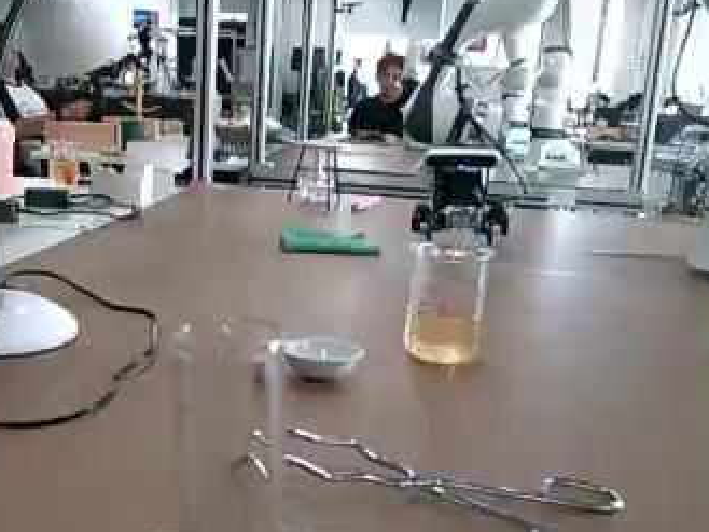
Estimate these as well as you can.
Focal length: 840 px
- I wonder if the thin tube at [229, 470] is further away from the camera than the surface at [151, 242]. Return a boolean.
- false
- What depth does the camera see the surface at [326, 371] at? Roughly is fine.
- 673 mm
- The surface at [31, 515] — depth? Roughly is fine.
- 428 mm
- Tell me how far it is between the surface at [158, 166] and the thin tube at [229, 470]. Roughly is fine.
- 1734 mm
